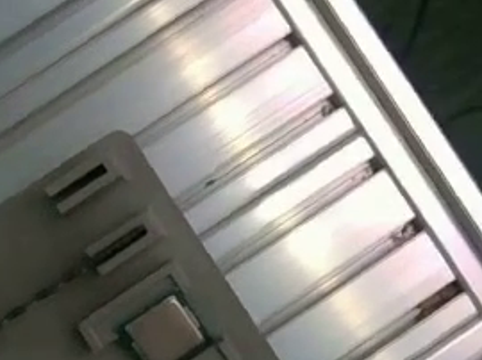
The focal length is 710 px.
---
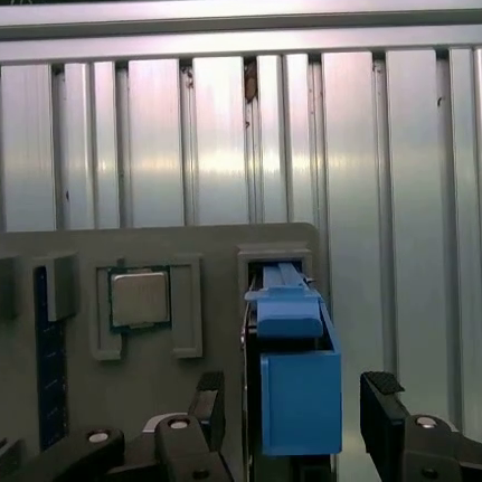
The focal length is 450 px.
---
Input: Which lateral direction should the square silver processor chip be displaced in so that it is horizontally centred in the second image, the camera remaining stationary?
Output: right
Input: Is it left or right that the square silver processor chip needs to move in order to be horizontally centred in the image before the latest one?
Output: right
